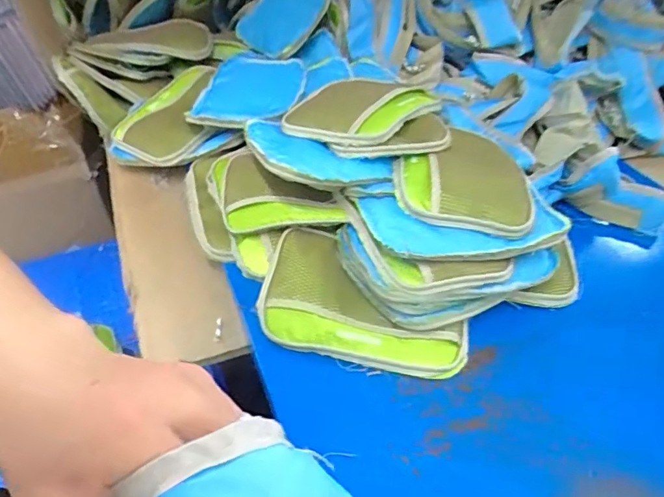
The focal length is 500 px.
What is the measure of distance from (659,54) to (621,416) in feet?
2.164

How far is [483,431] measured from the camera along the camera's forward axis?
398mm

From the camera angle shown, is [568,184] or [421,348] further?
[568,184]

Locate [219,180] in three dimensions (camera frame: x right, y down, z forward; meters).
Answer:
(-0.125, -0.076, 0.561)

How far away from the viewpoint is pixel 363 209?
1.593 feet

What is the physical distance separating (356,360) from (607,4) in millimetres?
771

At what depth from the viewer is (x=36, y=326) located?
255 millimetres

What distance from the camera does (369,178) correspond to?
1.623 ft

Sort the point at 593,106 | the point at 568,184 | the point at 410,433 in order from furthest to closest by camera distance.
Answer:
the point at 593,106, the point at 568,184, the point at 410,433

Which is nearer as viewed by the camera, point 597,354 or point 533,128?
point 597,354

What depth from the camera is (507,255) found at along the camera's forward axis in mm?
463

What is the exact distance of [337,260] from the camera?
499 mm

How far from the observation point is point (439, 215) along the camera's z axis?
0.467m

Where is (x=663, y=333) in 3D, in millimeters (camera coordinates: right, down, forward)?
(329, 85, 499)

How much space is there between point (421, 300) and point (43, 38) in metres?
0.588

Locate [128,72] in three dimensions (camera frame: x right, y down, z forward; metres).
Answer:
(-0.293, -0.254, 0.724)

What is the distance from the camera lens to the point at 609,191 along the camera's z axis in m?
0.598

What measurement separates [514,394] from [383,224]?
18.5 cm

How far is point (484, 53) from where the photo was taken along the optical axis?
758 mm

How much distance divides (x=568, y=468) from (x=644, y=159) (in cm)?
61.6

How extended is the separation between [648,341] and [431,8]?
0.589 metres

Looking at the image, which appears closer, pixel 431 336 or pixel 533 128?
pixel 431 336

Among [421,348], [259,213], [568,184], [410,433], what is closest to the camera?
[410,433]
